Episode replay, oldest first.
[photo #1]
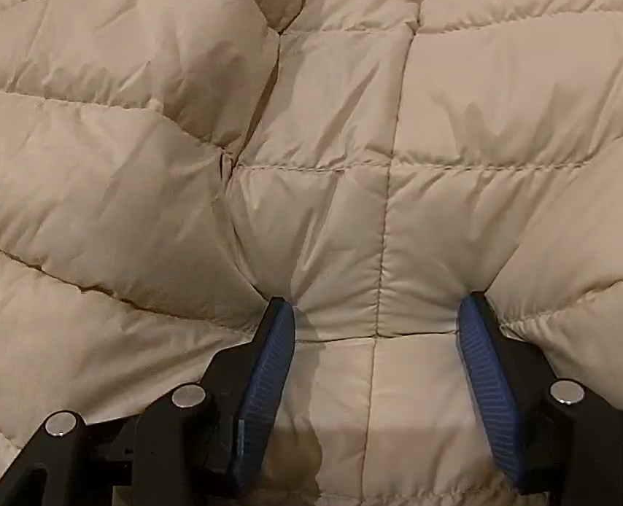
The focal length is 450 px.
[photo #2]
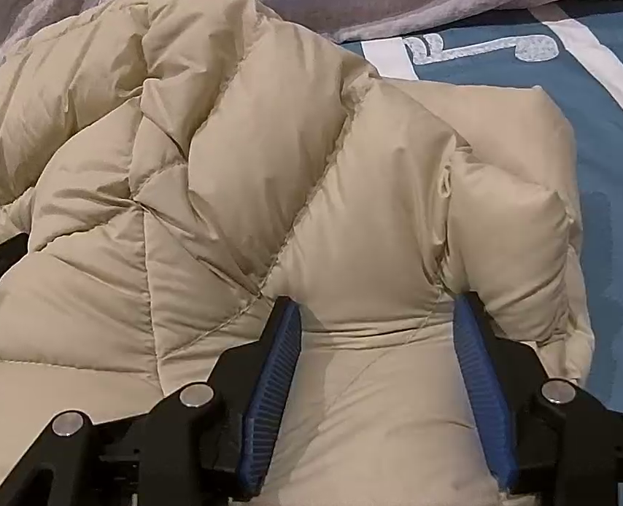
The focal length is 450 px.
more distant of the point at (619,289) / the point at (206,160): the point at (619,289)
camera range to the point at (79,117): 137 millimeters
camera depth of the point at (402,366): 111 millimeters
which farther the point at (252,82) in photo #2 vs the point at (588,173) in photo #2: the point at (588,173) in photo #2
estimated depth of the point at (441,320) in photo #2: 119 millimeters
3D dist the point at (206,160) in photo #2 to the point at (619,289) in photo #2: 155 millimeters
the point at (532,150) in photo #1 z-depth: 102 millimeters
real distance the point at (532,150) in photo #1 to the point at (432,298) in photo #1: 47 millimeters
